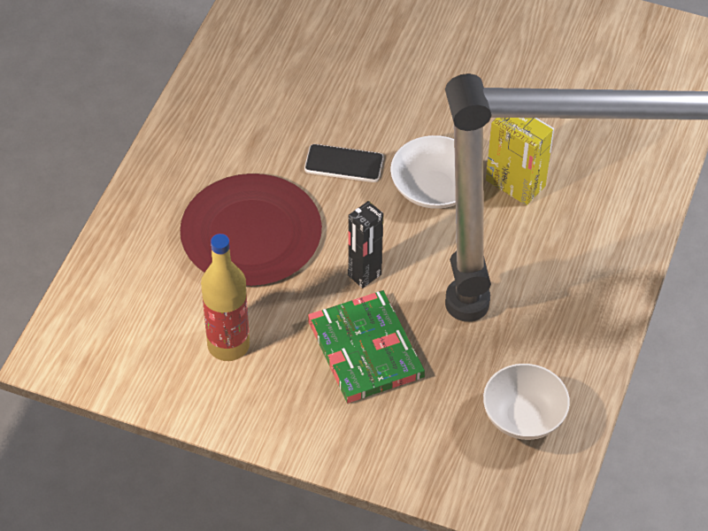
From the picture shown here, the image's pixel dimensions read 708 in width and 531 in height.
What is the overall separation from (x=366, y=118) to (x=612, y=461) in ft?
3.088

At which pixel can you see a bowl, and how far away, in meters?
[526, 401], 3.237 meters

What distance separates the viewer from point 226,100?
3.653 meters

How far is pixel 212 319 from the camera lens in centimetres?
319.4

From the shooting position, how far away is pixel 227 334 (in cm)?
321.8

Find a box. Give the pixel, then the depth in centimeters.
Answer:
[365,346], 328.1 centimeters

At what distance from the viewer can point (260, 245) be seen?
135.23 inches

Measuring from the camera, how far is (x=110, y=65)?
4631mm

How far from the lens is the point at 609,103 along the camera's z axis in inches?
116.46

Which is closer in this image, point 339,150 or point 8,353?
point 339,150

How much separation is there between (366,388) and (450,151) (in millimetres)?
558

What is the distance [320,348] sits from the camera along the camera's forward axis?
3.303 m

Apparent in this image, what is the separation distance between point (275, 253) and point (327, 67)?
47.6 centimetres

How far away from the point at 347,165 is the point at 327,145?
69mm

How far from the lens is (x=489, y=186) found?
138.91 inches

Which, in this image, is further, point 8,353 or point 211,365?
point 8,353

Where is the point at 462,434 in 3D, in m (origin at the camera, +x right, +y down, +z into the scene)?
(0.187, 0.290, 3.201)

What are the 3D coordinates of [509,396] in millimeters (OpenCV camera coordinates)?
(271, 229, 3239)

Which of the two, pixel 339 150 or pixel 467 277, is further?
pixel 339 150
